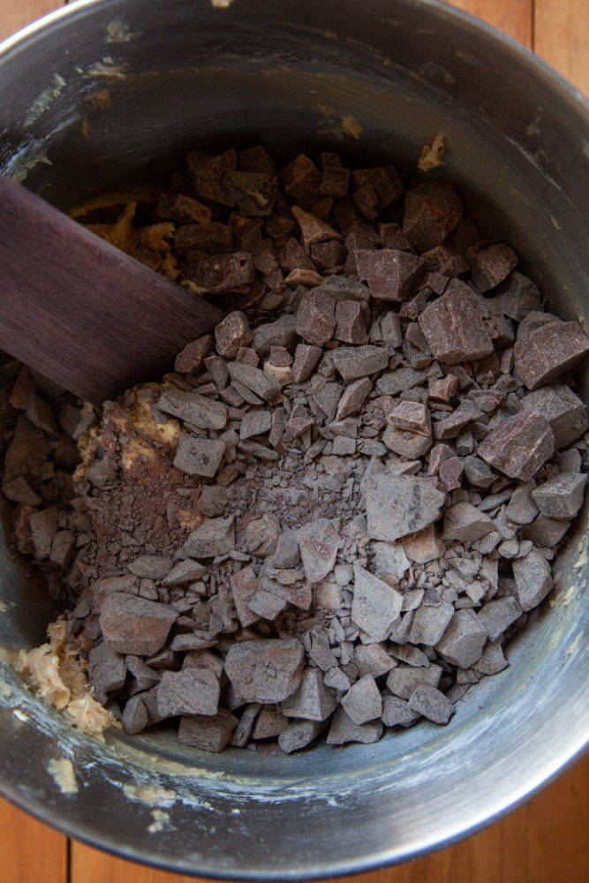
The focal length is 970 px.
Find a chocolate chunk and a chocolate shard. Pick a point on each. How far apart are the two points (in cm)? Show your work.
Chocolate chunk: pixel (400, 505), depth ≈ 28.3 cm
Chocolate shard: pixel (265, 669), depth ≈ 28.4 cm
Offset in the image plane ≈ 6.3 cm
Depth offset = 28.4 - 28.3 = 0.1 cm
Total distance = √(offset in the image plane² + depth offset²) = √(6.3² + 0.1²) = 6.3 cm
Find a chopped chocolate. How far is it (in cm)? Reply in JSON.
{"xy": [456, 328], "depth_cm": 29.1}
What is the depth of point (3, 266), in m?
0.263
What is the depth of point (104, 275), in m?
0.275
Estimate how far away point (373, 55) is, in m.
0.269
